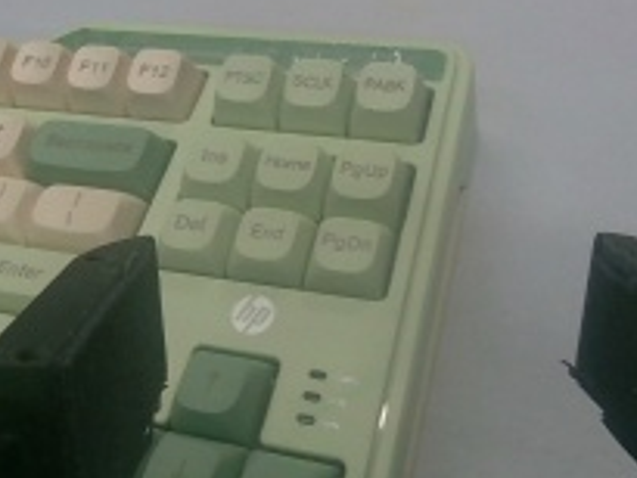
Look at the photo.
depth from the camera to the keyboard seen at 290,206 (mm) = 161
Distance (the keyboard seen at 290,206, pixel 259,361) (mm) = 39
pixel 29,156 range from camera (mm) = 178
